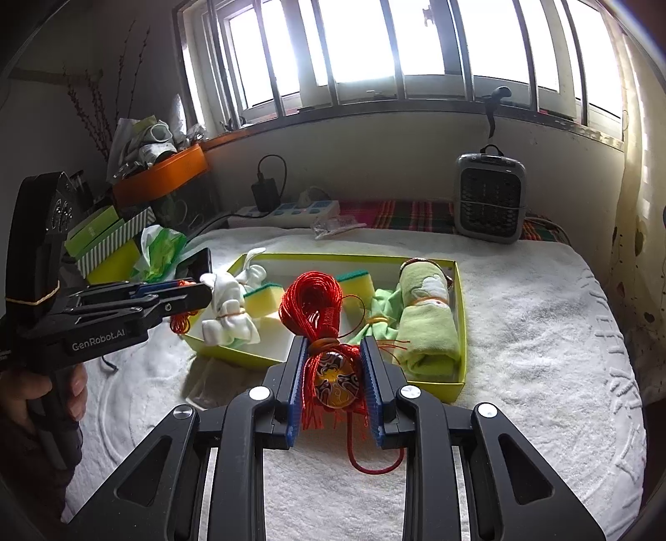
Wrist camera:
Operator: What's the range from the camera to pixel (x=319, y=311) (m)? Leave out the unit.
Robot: 0.131
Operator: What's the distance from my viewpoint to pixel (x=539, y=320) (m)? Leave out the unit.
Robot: 0.205
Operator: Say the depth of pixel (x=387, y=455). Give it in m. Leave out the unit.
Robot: 0.151
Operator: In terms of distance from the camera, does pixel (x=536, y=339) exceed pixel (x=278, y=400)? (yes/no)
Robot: Yes.
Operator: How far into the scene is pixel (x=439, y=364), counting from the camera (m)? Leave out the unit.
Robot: 0.175
